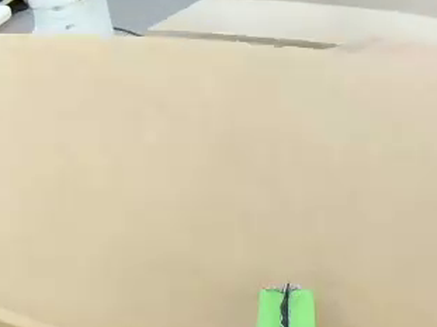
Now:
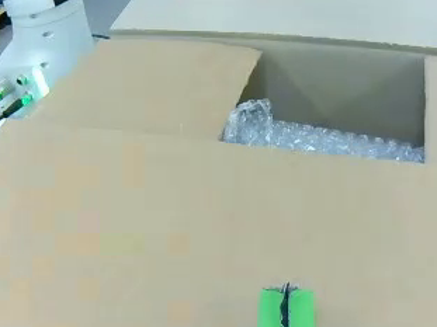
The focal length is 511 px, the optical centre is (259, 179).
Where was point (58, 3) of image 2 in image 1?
out of view
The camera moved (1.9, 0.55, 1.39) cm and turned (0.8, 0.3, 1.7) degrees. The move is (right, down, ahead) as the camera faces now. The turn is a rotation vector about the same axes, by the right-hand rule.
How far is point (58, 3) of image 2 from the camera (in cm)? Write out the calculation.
In image 1: out of view, so can't triangulate
Depth ≈ 62.3 cm
